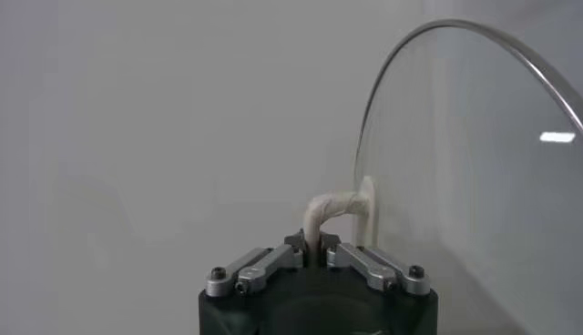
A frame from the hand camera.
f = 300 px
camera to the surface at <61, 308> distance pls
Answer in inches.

24.0 inches

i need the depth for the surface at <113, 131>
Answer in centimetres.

53.8 centimetres

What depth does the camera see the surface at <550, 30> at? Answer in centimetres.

27.6 centimetres

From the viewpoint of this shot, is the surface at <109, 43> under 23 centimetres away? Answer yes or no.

no

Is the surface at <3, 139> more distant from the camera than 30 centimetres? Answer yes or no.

yes

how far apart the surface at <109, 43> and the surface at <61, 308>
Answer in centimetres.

53.7 centimetres

